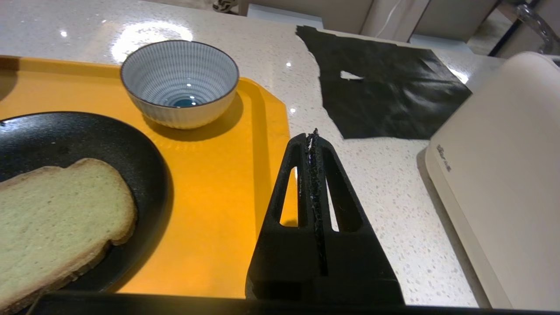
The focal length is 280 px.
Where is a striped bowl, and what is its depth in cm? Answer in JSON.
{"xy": [180, 73], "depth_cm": 32.7}
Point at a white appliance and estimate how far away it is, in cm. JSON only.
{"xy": [492, 152], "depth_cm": 24.0}
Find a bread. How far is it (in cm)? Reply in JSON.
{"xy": [68, 211], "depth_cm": 21.7}
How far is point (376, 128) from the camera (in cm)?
38.0
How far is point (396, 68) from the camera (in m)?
0.49
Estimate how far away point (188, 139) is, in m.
0.31
